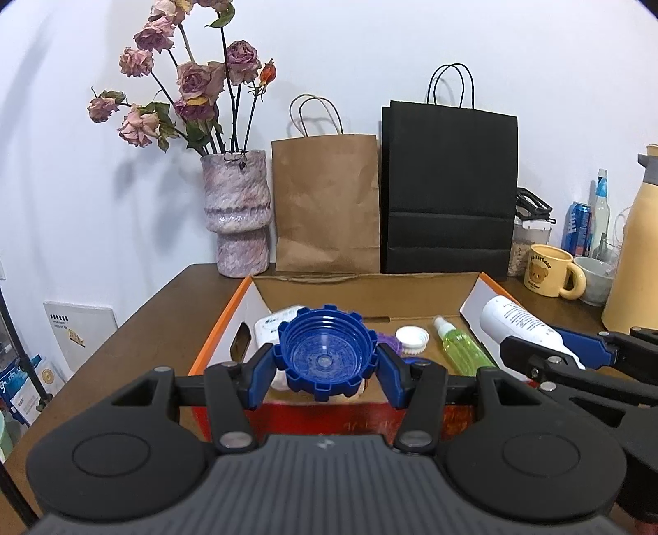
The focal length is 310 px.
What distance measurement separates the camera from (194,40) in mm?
505

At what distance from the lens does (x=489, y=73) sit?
503 millimetres

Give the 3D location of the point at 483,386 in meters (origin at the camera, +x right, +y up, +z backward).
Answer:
(0.049, -0.035, -0.082)

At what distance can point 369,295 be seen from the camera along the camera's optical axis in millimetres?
421

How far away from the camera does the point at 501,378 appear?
86mm

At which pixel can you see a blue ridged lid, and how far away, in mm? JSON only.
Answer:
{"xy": [326, 356], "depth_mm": 156}

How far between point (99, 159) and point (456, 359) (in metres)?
0.917

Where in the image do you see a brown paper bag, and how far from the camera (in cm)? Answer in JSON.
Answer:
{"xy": [326, 205], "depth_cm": 57.8}

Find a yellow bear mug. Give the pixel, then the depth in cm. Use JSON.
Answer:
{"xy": [551, 270], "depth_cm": 46.0}

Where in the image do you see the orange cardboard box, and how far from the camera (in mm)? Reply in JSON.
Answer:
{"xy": [362, 288], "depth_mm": 418}

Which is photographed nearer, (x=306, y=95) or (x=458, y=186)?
(x=458, y=186)

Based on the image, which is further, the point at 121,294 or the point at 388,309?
the point at 121,294

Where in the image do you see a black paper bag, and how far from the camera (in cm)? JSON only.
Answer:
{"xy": [448, 189], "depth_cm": 50.8}

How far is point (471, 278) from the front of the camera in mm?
409

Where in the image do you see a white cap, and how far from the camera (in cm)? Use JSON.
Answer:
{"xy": [412, 337], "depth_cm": 36.3}

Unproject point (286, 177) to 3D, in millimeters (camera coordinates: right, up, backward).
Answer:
(-79, 193, -585)

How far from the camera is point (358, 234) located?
1.915 ft

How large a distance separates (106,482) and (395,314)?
1.379 ft

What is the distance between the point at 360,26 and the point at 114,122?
0.642m

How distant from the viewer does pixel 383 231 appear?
1.898 feet

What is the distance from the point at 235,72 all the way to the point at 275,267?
1.295 ft

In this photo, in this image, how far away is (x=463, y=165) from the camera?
49.0cm

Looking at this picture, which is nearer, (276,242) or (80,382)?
(80,382)
